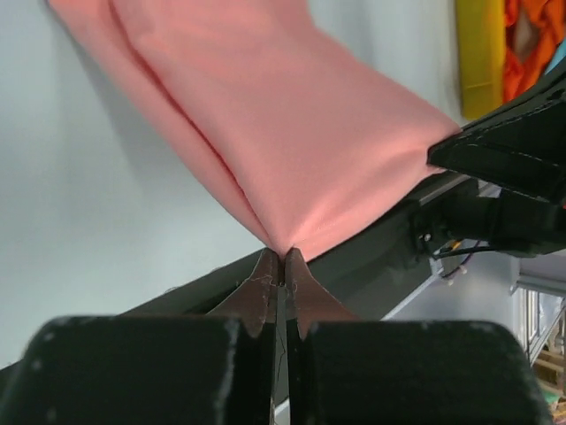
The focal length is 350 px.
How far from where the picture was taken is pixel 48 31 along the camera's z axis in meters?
0.201

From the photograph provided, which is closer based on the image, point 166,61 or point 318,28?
point 166,61

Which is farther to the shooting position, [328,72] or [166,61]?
[328,72]

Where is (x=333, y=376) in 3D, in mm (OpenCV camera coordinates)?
(4, 15, 31)

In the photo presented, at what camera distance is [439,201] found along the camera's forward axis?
1.611 feet

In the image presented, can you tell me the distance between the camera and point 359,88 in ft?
0.796

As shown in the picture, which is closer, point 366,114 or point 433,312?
point 366,114

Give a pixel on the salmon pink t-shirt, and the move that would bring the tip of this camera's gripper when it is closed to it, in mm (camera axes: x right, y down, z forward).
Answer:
(292, 115), offset (6, -76, 53)

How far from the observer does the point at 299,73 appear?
23.6 centimetres

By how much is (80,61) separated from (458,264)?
559mm

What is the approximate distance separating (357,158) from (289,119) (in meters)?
0.045

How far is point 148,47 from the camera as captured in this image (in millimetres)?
196

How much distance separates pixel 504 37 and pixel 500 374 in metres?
0.570

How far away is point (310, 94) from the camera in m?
0.223

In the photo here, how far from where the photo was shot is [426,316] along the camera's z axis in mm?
515

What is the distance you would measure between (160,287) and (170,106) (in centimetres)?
13.9

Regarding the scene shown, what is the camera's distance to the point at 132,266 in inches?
9.58

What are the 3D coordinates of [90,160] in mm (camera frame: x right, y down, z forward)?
(-126, -35, 221)
